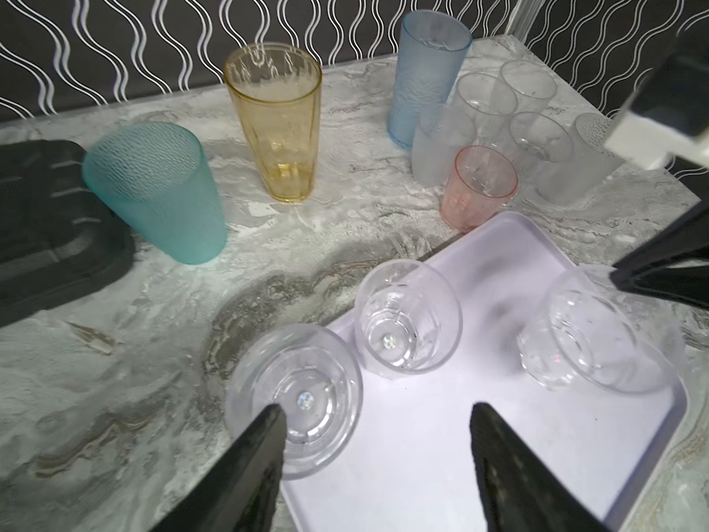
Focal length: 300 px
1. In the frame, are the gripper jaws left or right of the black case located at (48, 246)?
right
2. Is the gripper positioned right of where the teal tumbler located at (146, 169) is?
yep
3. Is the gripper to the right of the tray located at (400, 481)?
nope
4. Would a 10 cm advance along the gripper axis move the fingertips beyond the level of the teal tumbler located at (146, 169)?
nope
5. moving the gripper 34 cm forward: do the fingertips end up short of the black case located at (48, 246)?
nope
